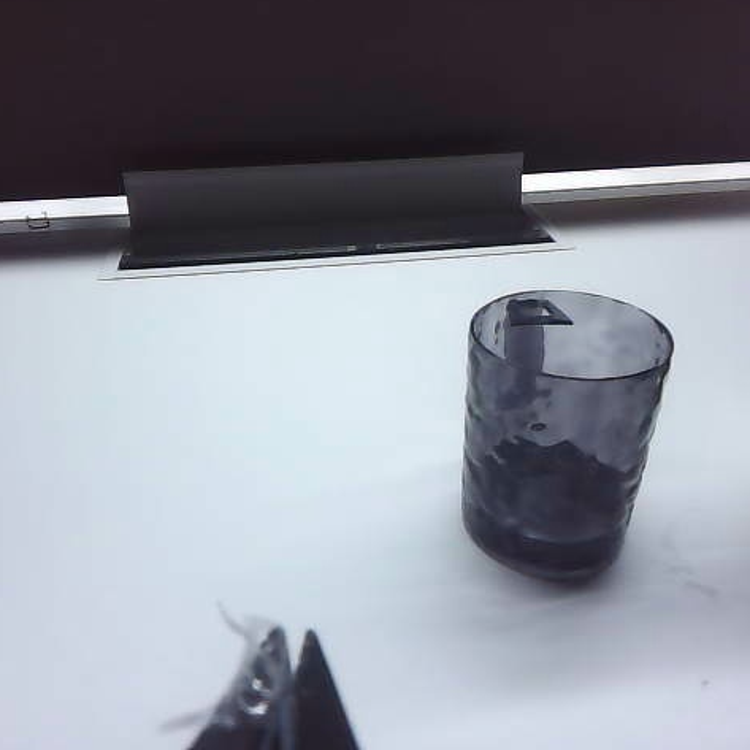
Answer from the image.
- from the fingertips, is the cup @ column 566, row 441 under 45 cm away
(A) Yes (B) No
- A
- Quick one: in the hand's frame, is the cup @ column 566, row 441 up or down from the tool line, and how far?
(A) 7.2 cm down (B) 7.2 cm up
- A
